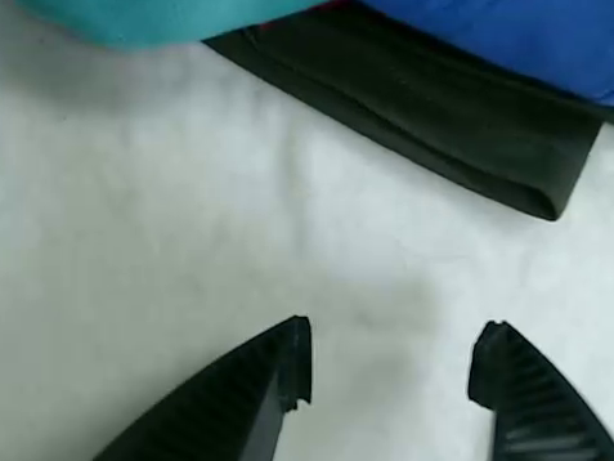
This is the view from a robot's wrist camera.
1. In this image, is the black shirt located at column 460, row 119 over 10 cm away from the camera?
Yes
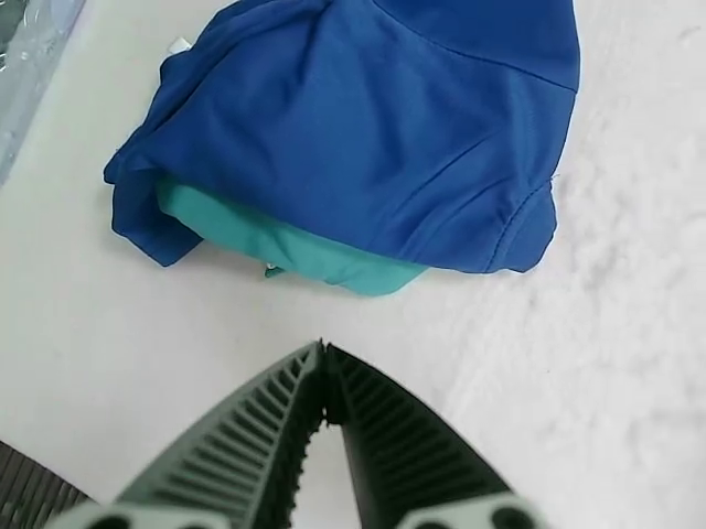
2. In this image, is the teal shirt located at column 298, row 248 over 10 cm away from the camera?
Yes
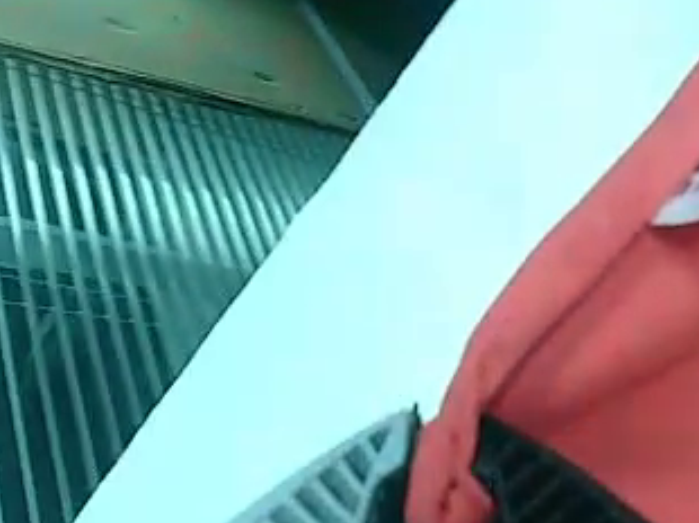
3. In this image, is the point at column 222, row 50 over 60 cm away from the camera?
Yes
